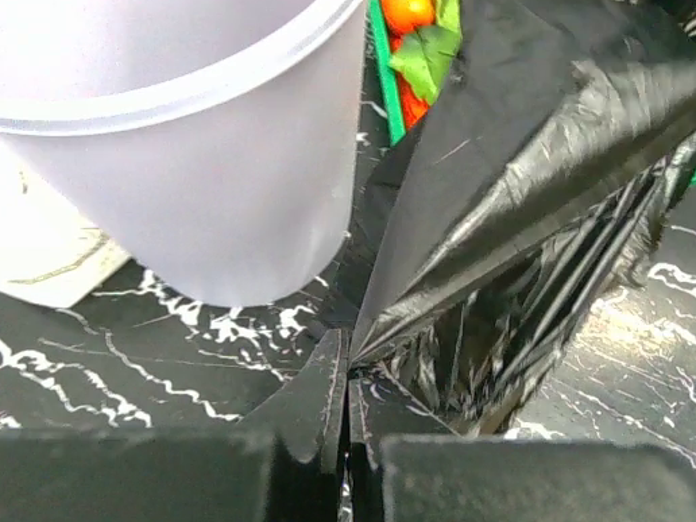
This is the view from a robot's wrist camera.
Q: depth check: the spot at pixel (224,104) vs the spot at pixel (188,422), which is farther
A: The spot at pixel (188,422)
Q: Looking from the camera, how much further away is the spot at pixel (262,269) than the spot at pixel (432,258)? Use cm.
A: 27.4 cm
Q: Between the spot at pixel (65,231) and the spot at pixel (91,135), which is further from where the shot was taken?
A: The spot at pixel (65,231)
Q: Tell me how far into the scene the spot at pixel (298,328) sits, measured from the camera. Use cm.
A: 43.2 cm
